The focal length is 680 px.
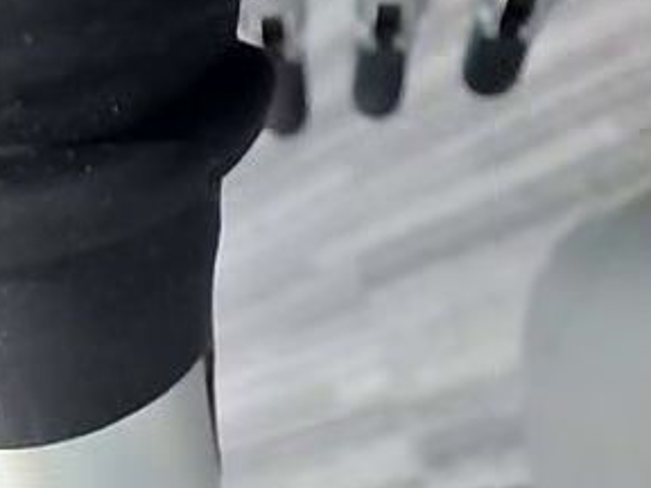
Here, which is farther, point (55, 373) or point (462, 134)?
point (462, 134)

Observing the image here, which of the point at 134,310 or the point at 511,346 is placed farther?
the point at 511,346

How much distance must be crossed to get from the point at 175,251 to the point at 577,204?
1.688ft

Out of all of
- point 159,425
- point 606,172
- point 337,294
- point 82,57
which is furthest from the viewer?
point 337,294

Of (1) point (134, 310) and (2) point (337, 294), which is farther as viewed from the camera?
(2) point (337, 294)

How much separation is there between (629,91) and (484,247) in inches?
6.65

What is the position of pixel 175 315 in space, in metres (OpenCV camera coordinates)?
(-0.018, 0.008, 0.081)

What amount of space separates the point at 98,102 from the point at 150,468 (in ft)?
0.155

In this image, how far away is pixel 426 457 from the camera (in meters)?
0.603

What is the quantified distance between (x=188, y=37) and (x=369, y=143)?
585 millimetres

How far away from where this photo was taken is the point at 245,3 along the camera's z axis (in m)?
0.156

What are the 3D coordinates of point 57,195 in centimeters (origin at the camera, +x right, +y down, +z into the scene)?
(-2.4, -0.5, 6.2)

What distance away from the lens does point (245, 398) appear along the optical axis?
2.314ft

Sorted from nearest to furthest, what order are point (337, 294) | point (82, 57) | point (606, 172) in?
point (82, 57)
point (606, 172)
point (337, 294)

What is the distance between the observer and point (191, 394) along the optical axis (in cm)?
8.9

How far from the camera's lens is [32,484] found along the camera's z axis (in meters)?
0.080

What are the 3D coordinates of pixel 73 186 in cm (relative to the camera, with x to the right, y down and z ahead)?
(-2.3, -0.5, 6.3)

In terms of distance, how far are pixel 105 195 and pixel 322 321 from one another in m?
0.602

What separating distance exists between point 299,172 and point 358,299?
0.142 m

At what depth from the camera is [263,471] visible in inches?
27.15

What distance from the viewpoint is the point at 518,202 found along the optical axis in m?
0.567

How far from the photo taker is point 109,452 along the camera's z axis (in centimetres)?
8.2

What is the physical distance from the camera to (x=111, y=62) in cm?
6.0
